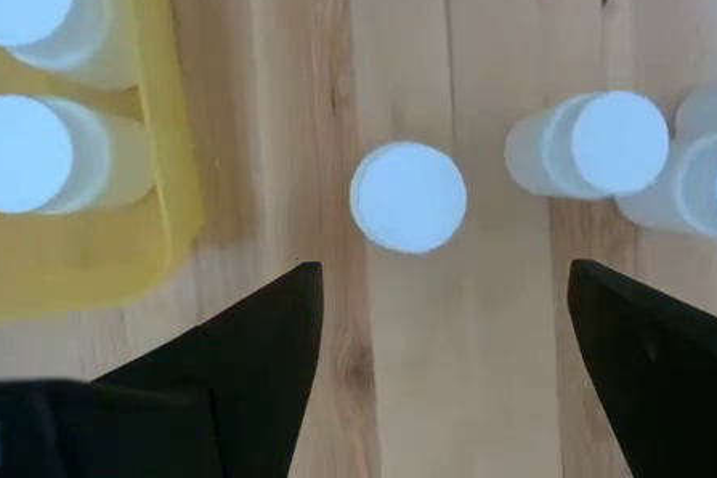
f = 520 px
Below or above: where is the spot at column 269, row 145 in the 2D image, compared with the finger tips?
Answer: above
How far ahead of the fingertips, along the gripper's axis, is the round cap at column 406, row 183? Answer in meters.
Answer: roughly 0.06 m
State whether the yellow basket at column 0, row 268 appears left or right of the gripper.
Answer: left
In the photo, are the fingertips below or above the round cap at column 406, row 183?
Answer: below
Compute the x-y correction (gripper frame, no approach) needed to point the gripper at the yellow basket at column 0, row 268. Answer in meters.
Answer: left 0.19 m, down 0.05 m
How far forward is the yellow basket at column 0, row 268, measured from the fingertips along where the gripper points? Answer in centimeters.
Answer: roughly 10 cm
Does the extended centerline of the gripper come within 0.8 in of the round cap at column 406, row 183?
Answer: yep
